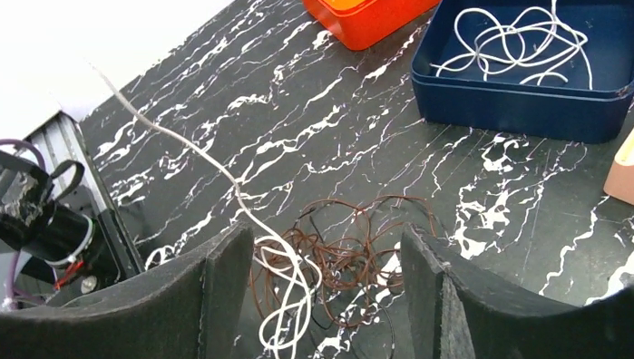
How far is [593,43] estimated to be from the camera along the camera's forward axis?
1.224 ft

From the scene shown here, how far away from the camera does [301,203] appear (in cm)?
40.4

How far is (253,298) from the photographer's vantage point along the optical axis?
36.3 centimetres

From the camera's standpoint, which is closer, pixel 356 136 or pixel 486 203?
pixel 486 203

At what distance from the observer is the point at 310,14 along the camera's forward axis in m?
0.599

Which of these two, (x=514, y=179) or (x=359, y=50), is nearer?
(x=514, y=179)

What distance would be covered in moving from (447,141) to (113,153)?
18.43 inches

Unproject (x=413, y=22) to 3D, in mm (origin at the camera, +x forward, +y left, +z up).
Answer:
(499, -124, 202)

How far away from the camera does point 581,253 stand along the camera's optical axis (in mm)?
276

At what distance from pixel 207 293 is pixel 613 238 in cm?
30.1

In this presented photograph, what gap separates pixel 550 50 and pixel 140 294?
442mm

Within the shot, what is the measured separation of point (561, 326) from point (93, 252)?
0.519m

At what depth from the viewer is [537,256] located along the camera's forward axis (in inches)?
11.35

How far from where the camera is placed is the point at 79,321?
5.5cm

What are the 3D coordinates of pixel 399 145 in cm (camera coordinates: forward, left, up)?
(39.8, -8.5, 3.5)

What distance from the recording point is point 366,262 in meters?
0.338

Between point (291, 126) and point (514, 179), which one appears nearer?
point (514, 179)

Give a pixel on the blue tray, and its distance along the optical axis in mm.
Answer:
(521, 108), 324 mm
